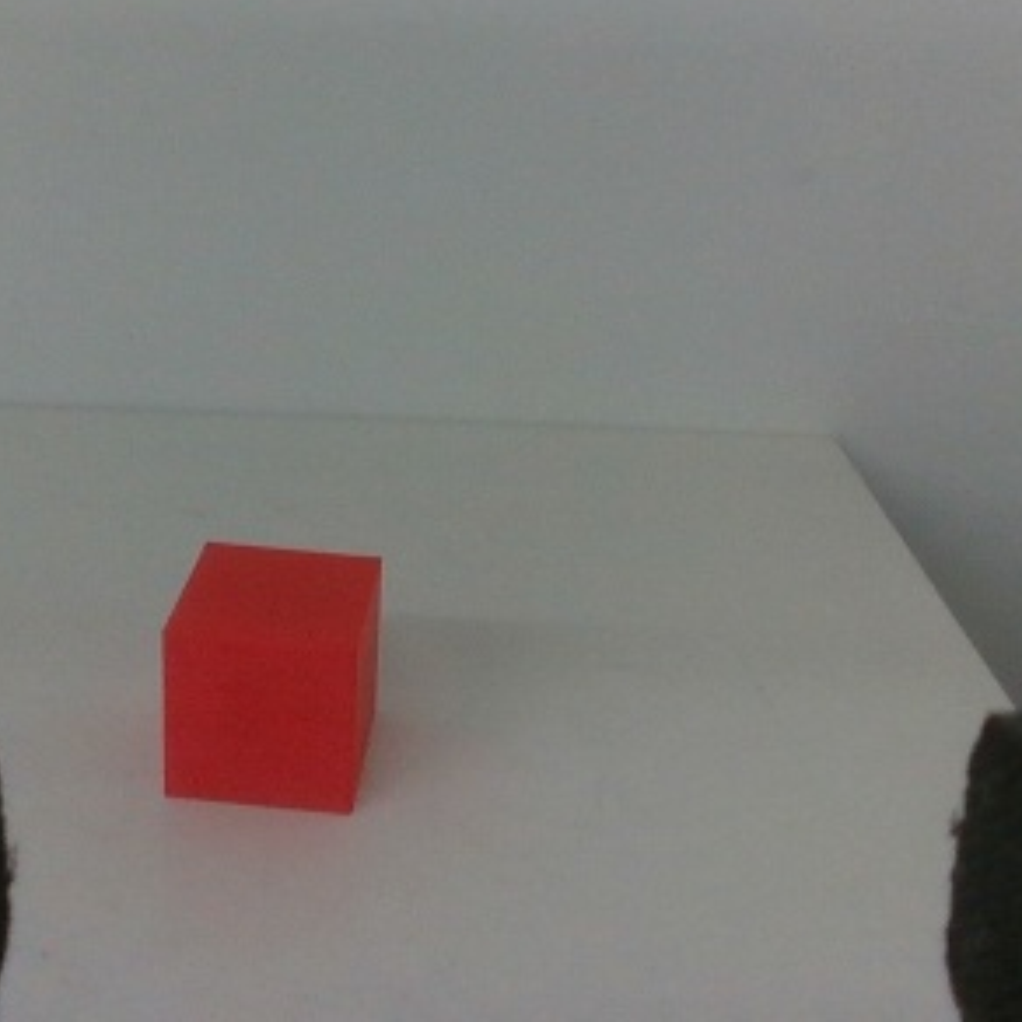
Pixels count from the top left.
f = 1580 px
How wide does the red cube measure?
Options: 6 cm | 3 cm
6 cm

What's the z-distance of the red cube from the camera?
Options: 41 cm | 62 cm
41 cm

